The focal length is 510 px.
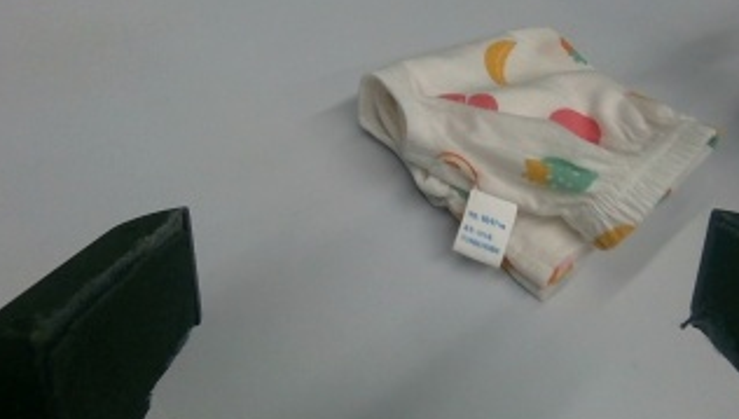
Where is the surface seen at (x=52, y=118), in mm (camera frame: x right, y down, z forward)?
(-138, -40, 228)

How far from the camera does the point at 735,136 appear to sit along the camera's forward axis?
29.6 centimetres

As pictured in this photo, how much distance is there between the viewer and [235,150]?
9.09 inches

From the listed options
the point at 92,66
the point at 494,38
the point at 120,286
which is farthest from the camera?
the point at 494,38

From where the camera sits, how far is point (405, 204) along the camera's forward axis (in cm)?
22.3

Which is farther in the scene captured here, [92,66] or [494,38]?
[494,38]

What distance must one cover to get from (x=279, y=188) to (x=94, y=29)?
145 millimetres

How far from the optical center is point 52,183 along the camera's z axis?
20.6 centimetres

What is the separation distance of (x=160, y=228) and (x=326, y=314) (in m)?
0.115

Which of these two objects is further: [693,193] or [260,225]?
[693,193]

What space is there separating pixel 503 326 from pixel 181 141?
15.9 centimetres

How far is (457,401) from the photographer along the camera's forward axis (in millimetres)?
172

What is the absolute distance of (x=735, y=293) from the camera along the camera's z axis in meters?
0.074

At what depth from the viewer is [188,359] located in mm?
170

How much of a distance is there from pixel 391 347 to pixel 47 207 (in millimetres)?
140

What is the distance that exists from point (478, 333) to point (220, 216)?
11.1cm

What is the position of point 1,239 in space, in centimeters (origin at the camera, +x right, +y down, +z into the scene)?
(-13.1, 1.1, 18.9)

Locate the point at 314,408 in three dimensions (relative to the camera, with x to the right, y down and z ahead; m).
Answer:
(-0.017, 0.064, 0.166)

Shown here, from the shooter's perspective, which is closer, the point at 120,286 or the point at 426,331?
the point at 120,286

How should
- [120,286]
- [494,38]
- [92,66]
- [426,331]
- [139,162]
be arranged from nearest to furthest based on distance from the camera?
[120,286] < [426,331] < [139,162] < [92,66] < [494,38]

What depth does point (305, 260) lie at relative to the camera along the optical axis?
0.199 m

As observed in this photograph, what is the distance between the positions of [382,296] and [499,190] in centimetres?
6.5

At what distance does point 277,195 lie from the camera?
0.217 meters
